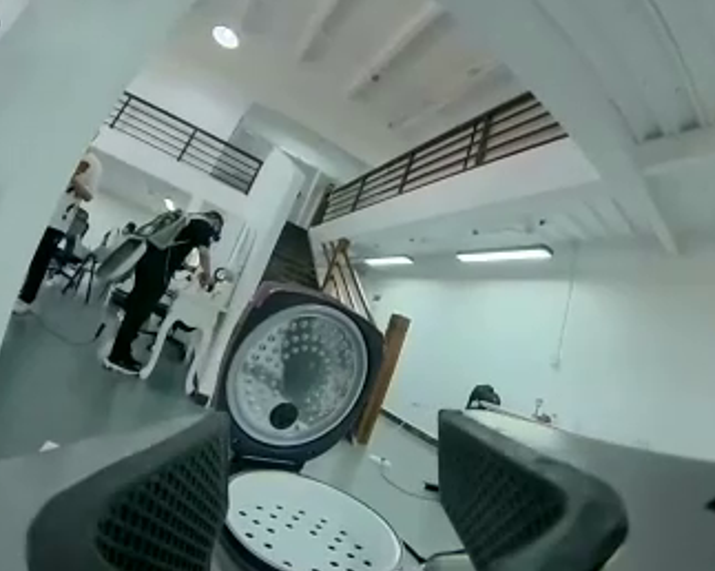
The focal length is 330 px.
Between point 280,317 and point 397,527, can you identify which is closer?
point 280,317

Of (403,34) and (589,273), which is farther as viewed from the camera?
(403,34)

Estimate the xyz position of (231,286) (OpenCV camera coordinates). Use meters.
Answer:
(-1.072, 0.019, 2.722)

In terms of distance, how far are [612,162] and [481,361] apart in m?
2.598

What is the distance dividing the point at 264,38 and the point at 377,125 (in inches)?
128.45

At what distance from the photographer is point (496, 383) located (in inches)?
136.22

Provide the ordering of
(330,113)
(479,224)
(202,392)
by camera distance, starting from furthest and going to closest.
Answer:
(330,113) → (479,224) → (202,392)

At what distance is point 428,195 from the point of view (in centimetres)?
361.4

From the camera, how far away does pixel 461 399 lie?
3763mm

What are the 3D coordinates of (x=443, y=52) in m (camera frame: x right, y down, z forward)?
(1.622, -4.185, 5.133)

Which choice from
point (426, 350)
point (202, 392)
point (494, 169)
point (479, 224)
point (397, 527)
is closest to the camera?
point (397, 527)

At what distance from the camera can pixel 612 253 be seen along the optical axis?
9.382 feet

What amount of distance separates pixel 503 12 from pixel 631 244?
2627 millimetres

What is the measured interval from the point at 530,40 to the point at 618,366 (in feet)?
8.706

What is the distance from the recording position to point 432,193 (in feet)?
11.624

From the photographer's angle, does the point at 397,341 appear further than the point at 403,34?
No

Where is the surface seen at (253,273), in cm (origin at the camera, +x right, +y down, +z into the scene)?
(-83.4, -9.2, 259.6)

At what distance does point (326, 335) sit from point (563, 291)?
136.33 inches

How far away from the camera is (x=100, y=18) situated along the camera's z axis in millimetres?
442

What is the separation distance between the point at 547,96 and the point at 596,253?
7.225ft

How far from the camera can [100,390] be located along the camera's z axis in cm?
181.2

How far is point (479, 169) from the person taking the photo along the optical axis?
3.002m

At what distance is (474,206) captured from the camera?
2947 millimetres
